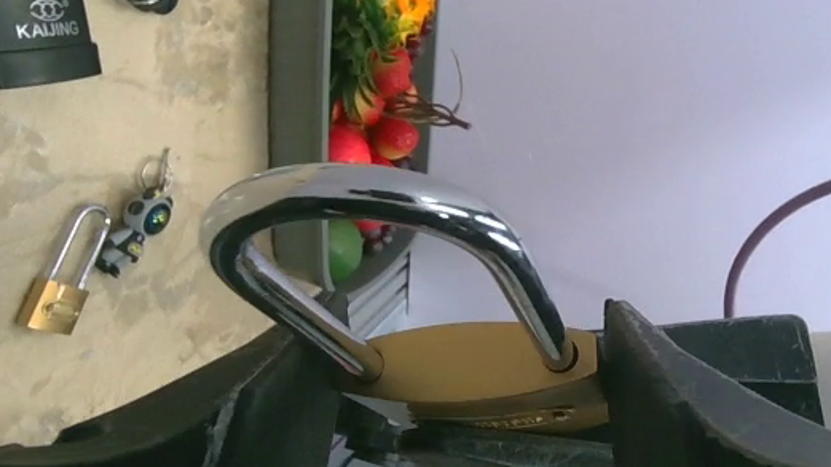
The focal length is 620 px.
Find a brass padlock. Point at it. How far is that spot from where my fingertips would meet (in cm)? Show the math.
Where the fingertips would meet: at (473, 300), depth ≈ 14.8 cm
Brass padlock: at (53, 305), depth ≈ 33.1 cm
Ahead = object depth - fingertip depth = 33.1 - 14.8 = 18.3 cm
Right of the fingertips ≈ -23.6 cm
Down from the fingertips ≈ 3.3 cm
Straight-line distance = sqrt(ahead^2 + right^2 + down^2) = sqrt(18.3^2 + (-23.6)^2 + 3.3^2) = 30.0 cm
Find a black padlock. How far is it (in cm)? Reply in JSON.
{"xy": [39, 32], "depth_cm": 28.6}
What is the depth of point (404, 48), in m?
0.628
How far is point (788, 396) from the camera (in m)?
0.187
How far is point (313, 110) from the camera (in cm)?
48.8
